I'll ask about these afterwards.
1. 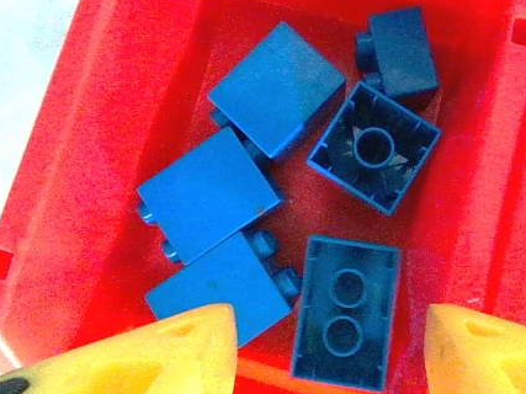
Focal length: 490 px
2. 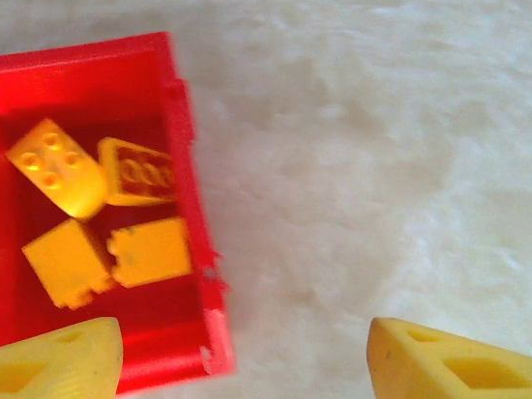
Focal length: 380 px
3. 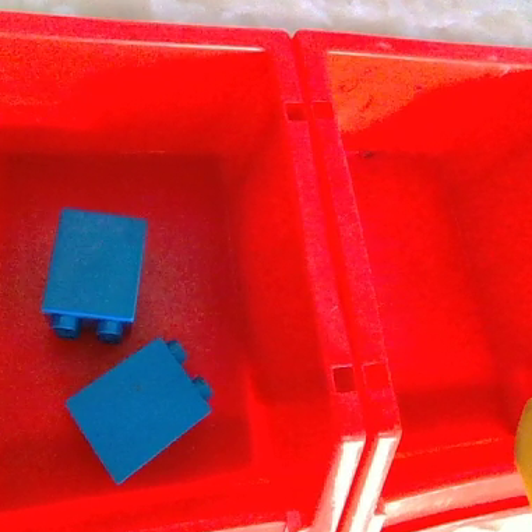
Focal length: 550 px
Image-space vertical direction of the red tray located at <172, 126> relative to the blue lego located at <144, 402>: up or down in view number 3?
up
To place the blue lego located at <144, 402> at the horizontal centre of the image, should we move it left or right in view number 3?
right
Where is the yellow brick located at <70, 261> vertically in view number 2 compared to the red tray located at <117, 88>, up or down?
down
